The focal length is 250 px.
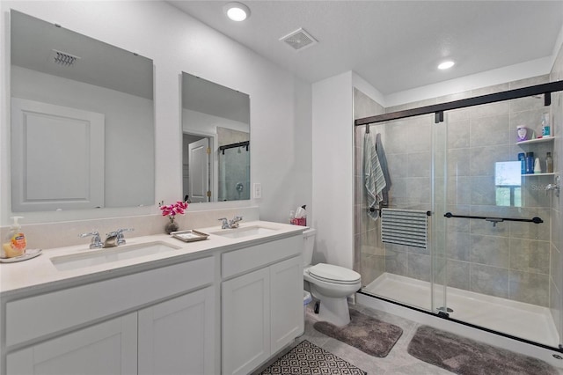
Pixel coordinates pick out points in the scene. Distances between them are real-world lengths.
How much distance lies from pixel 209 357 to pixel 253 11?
83.8 inches

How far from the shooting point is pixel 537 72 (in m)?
2.36

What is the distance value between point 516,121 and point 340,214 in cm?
176

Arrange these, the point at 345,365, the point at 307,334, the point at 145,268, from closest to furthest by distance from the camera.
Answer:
the point at 145,268 < the point at 345,365 < the point at 307,334

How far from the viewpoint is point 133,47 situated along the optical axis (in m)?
1.51

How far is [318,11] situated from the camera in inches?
68.1

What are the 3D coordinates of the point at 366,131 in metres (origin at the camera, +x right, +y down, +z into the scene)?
(0.92, -0.60, 2.71)

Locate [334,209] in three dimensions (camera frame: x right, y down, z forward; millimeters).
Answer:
(578, 234, 2719)

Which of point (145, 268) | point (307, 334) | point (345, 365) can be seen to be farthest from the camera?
point (307, 334)

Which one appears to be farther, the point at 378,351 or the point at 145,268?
the point at 378,351

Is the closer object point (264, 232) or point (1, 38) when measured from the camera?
point (1, 38)

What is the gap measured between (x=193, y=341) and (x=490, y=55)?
323 cm

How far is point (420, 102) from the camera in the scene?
304 cm

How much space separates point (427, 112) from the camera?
2312 mm

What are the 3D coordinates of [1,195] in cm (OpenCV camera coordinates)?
(-124, 4, 111)

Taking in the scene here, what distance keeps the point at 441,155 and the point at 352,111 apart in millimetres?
953

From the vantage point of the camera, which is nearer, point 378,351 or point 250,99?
point 378,351

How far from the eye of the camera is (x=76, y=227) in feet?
4.23

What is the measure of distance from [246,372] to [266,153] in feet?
5.35

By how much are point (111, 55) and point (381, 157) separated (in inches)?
98.4

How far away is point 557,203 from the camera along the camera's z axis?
1.96 m

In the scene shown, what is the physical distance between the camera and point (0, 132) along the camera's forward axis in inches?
43.6

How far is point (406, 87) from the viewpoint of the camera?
3.05 metres
